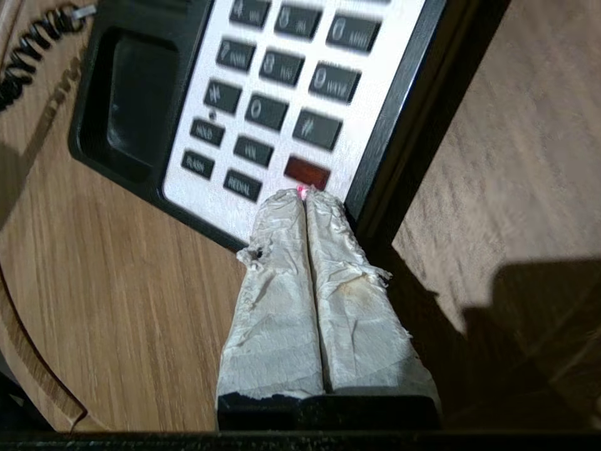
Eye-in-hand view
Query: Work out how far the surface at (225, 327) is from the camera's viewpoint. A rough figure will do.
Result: Its depth is about 0.18 m.
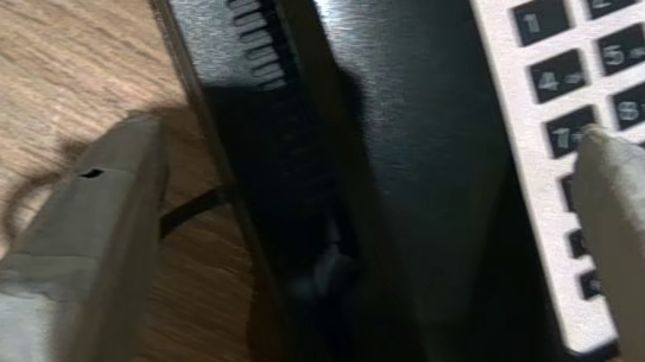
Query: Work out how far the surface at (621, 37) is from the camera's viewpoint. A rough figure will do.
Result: Its depth is about 0.18 m.
